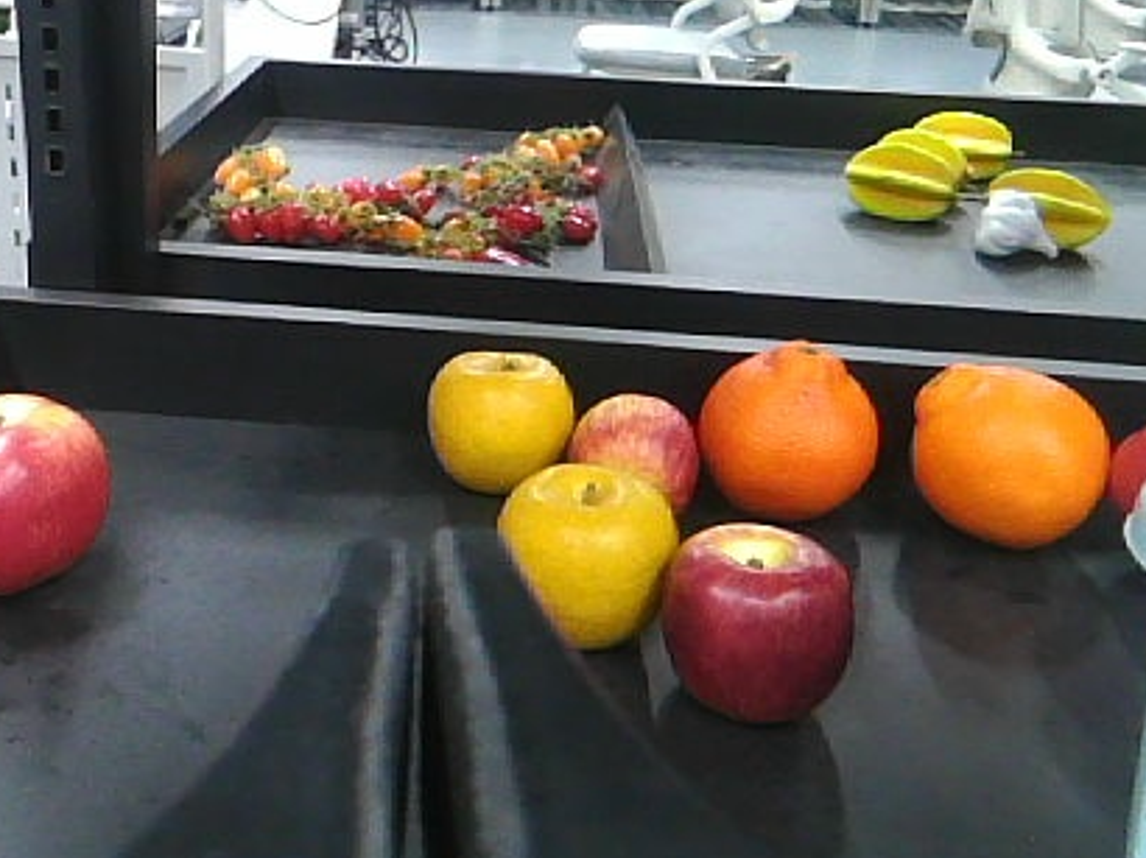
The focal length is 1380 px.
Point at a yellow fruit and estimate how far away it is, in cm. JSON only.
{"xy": [593, 537], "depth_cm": 60.9}
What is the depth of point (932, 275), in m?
1.175
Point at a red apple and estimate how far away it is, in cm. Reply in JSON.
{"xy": [1, 473], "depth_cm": 61.5}
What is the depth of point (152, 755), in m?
0.551
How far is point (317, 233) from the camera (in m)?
1.189
